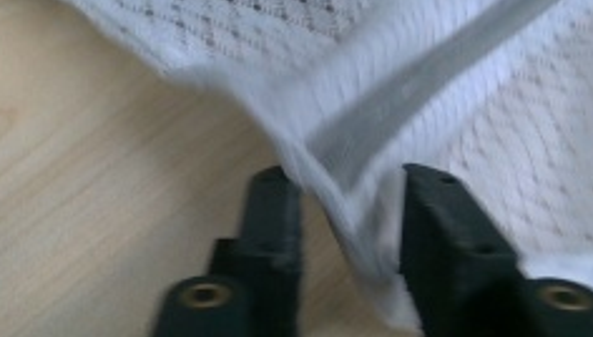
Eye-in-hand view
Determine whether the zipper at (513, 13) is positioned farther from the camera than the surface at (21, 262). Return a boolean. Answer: True
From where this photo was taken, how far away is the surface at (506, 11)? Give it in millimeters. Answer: Around 163mm.
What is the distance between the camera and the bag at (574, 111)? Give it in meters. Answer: Around 0.160m.
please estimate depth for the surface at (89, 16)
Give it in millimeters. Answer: Around 141mm.
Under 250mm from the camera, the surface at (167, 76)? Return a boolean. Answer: True
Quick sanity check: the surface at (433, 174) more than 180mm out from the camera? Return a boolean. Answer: False
